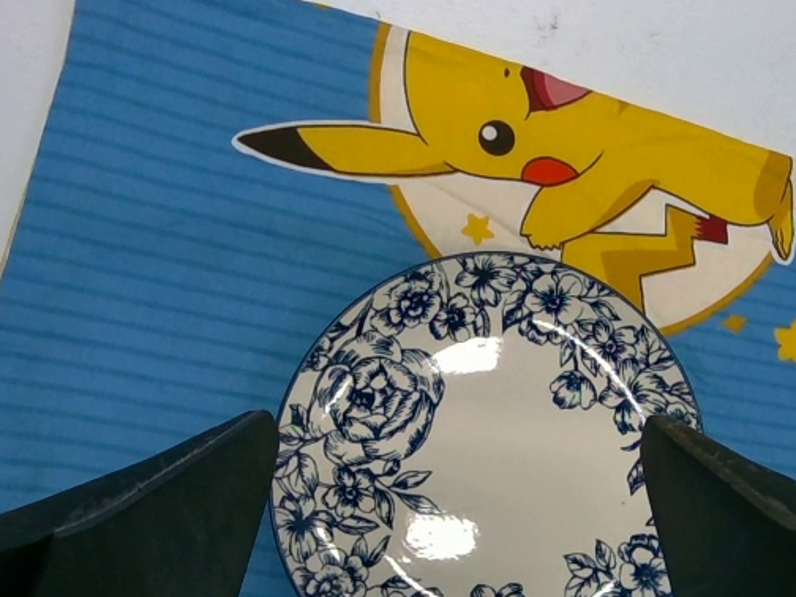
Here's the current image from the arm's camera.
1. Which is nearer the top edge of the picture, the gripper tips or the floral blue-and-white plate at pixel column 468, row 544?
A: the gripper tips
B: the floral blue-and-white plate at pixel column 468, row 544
A
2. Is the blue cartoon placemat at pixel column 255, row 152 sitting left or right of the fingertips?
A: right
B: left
B
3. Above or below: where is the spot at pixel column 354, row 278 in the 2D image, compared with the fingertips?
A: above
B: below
A
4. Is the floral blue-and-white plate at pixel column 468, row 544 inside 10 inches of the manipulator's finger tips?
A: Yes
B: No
A
